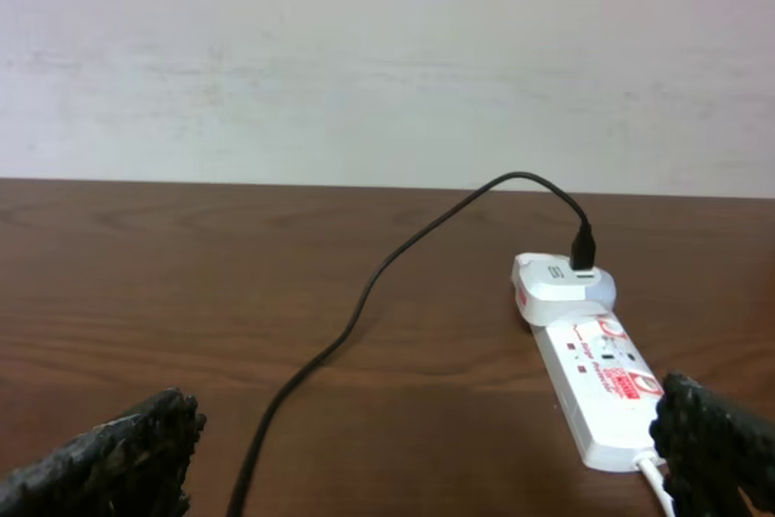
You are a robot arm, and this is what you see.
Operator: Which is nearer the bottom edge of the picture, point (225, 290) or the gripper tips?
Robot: the gripper tips
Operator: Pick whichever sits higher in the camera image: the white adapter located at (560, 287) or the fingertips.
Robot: the white adapter located at (560, 287)
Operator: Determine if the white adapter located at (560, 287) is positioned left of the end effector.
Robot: no
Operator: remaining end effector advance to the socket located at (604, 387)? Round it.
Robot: approx. 0.17m
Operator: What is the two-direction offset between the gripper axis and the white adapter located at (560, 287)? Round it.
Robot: 0.11m to the right; 0.09m down
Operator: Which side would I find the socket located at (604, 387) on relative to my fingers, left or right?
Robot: right
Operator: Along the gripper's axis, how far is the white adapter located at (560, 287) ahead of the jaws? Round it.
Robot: approx. 0.23m
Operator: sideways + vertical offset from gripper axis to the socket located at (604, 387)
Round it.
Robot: 0.12m to the right; 0.13m down
